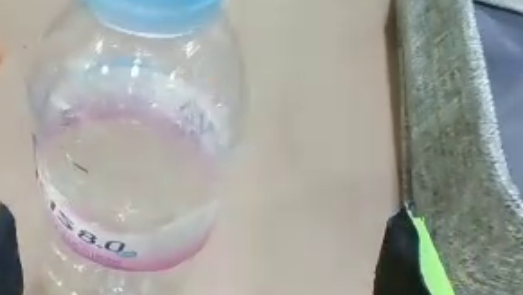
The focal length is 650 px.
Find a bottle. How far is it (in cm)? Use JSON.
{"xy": [137, 74], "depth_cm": 13.6}
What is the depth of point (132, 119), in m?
0.14
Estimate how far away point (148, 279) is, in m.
0.19
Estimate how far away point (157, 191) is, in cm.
15.6
